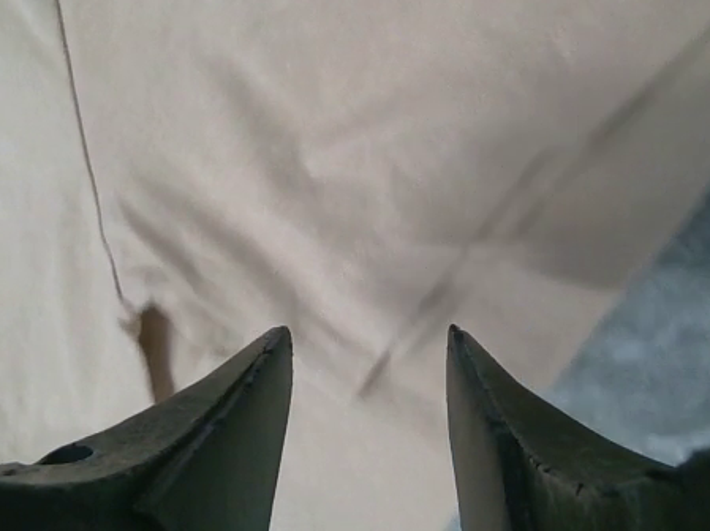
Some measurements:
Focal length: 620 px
Q: Would you say the surface at (282,184) or the surface at (90,354) is farther from the camera?
A: the surface at (90,354)
Q: what is distance of the surface at (29,87) to the camera
No need to be exact.
A: 216 mm
Q: Say which is more distant from the camera: the surface at (241,220) or the surface at (622,264).
A: the surface at (241,220)
Q: If you measured straight from the surface at (622,264) to the surface at (203,329) with a ruler, what would you get? No need to be exact.
A: 150 mm
Q: If I drew a straight line from the surface at (241,220) to the surface at (282,184), how long would it be? No need to be exact.
A: 22 mm
Q: Looking at this photo, what's the depth of the surface at (130,149)? No need to be exact.
A: 211 mm
Q: Estimate, in the real 3D scene, the distance from the surface at (130,149) to the surface at (29,87). No need to be exact.
A: 42 mm
